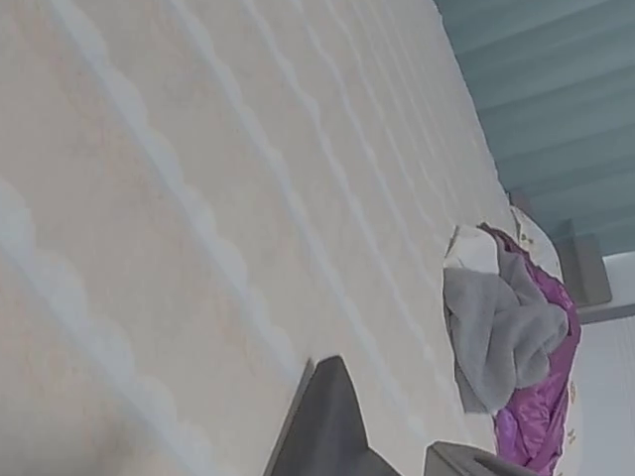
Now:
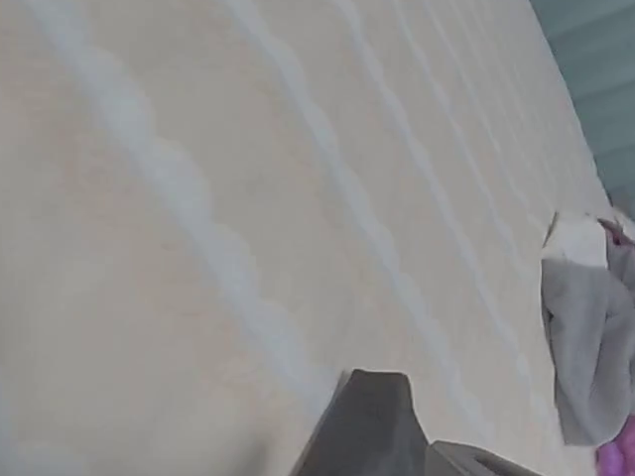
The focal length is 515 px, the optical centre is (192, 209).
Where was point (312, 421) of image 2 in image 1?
[300, 396]
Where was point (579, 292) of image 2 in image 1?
[474, 293]
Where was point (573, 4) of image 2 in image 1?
[485, 23]
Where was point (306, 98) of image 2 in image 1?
[288, 186]
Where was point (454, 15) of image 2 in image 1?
[382, 75]
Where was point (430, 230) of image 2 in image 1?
[362, 263]
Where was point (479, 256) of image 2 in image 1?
[396, 275]
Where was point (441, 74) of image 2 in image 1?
[371, 136]
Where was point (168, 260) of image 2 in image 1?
[228, 309]
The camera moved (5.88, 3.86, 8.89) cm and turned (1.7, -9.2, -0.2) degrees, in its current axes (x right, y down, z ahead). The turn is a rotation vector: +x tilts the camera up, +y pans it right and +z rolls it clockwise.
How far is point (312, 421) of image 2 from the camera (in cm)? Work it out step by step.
In image 1: (300, 396)
Lens distortion: too large to triangulate
Depth ≈ 15.4 cm
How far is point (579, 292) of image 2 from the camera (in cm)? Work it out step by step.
In image 1: (474, 293)
Lens distortion: too large to triangulate
Depth ≈ 36.7 cm
